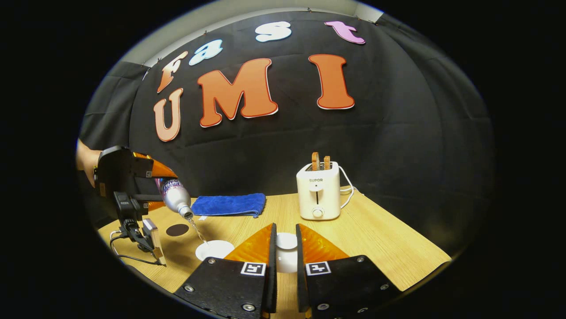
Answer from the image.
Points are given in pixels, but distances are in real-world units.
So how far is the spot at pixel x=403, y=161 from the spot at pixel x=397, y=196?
177 millimeters

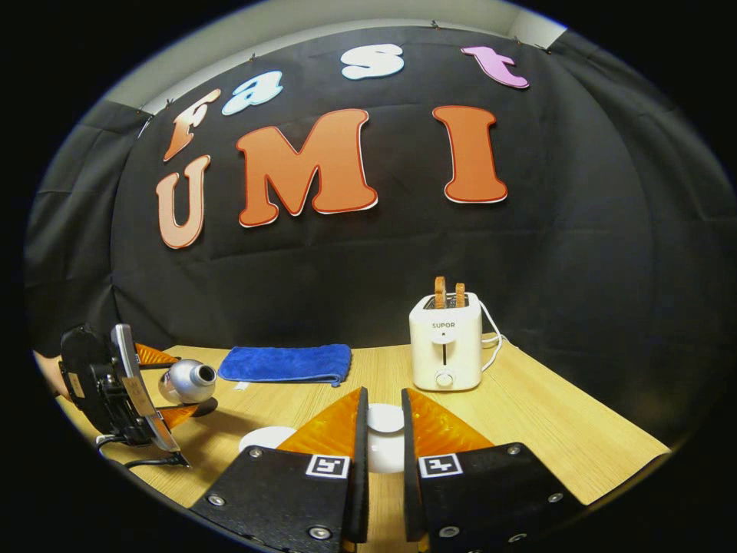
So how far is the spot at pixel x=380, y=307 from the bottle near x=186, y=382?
459 millimeters

